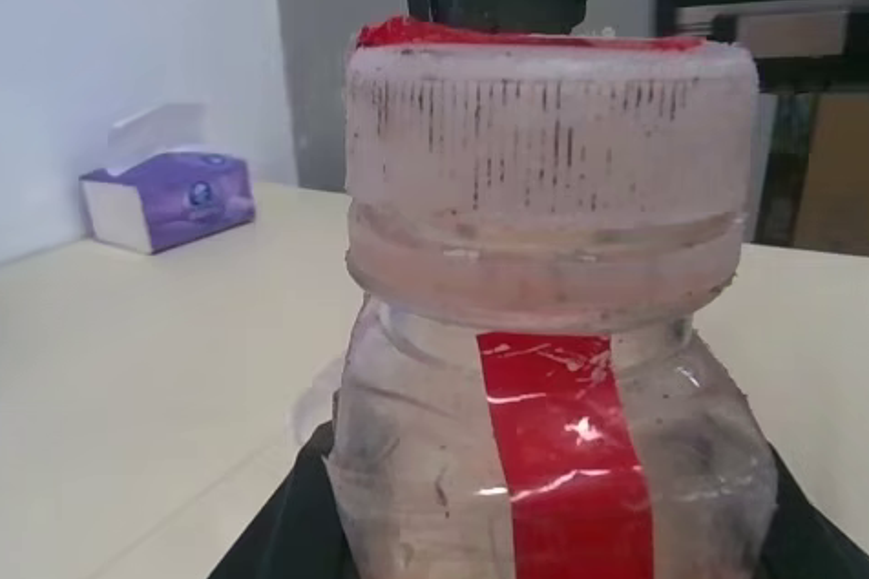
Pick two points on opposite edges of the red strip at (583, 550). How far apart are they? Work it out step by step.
Real span ≈ 1.1 cm
Opposite edges: (516, 558), (652, 542)
Span in pixels = √((652 − 516)² + (558 − 542)²) = 137 px
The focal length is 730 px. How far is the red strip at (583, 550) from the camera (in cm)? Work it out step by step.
Distance from the camera = focal length × real span / span in pixels = 730 × 1.1 / 137 = 5.9 cm
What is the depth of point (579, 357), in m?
0.062
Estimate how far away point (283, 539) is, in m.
0.067
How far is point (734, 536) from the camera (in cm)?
6.2
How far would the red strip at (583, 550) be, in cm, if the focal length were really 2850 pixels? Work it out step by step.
Distance from the camera = focal length × real span / span in pixels = 2850 × 1.1 / 137 = 22.9 cm
